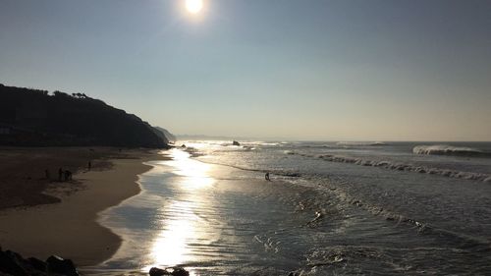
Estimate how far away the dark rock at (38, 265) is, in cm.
692.6
